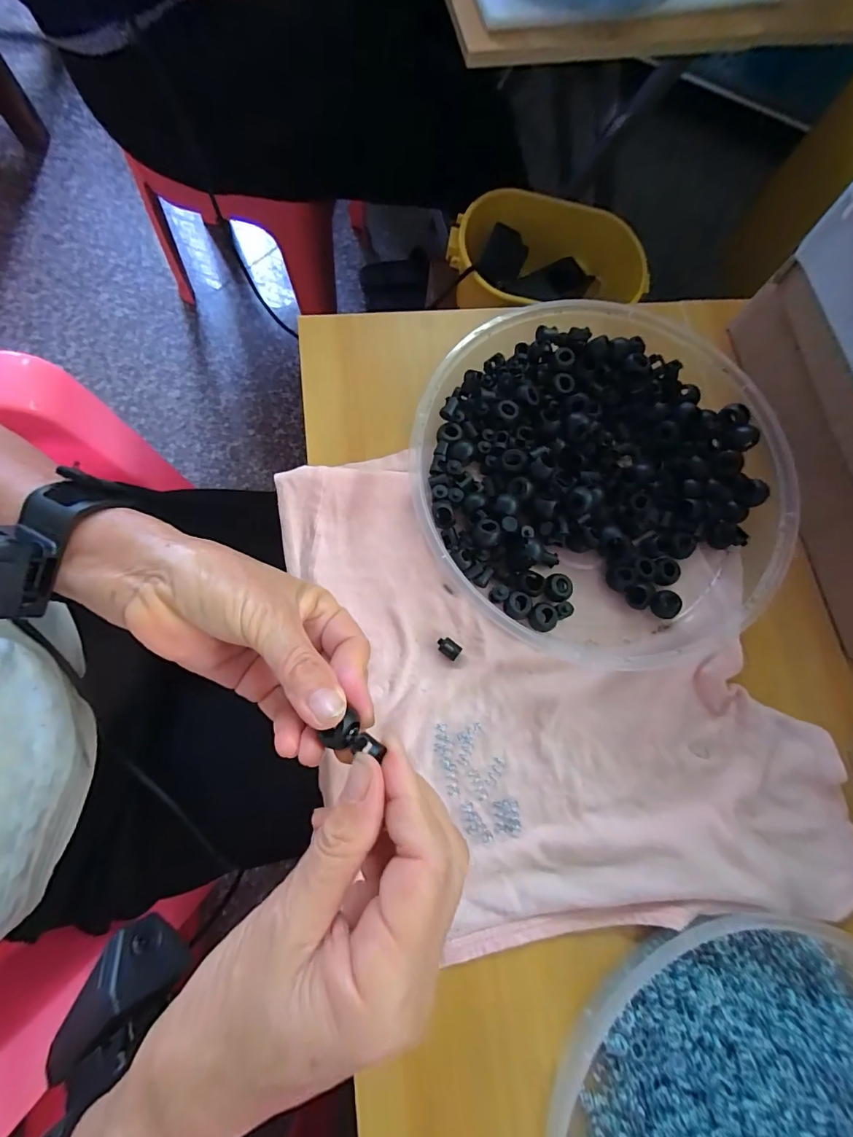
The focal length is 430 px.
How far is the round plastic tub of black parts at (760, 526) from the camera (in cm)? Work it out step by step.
Edges: (411, 486), (798, 486)
Real size ≈ 25.0 cm
Apparent size = 798 − 411 = 387 px
Distance from the camera = focal length × real size ÷ apparent size = 430 × 25.0 ÷ 387 = 27.8 cm
